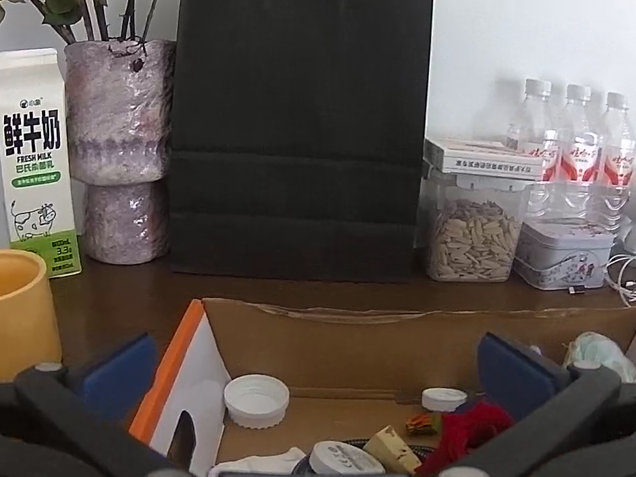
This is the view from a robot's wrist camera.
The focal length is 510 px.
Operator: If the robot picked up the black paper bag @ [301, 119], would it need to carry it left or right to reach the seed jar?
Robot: right
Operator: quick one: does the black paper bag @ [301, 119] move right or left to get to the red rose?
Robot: right
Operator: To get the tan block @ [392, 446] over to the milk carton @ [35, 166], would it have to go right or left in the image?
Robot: left
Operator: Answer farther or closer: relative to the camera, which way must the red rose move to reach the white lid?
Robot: farther
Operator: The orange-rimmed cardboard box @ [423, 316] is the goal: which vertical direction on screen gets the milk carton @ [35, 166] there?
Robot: down
